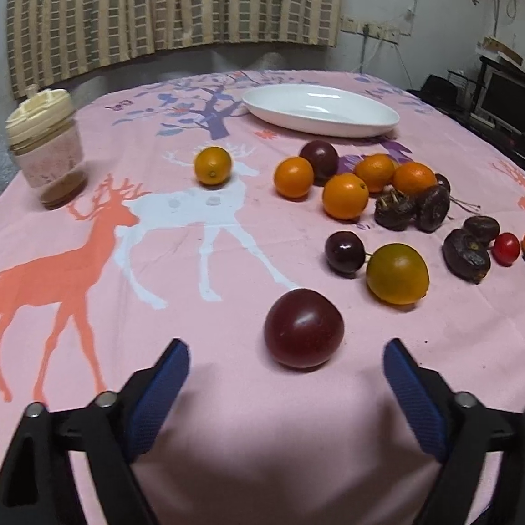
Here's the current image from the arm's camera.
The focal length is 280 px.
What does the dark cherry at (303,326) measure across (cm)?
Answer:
3.7 cm.
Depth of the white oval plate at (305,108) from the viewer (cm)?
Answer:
43.6 cm.
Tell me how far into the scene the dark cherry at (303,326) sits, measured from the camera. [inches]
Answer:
4.9 in.
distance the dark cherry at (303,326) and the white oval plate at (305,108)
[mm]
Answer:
440 mm.
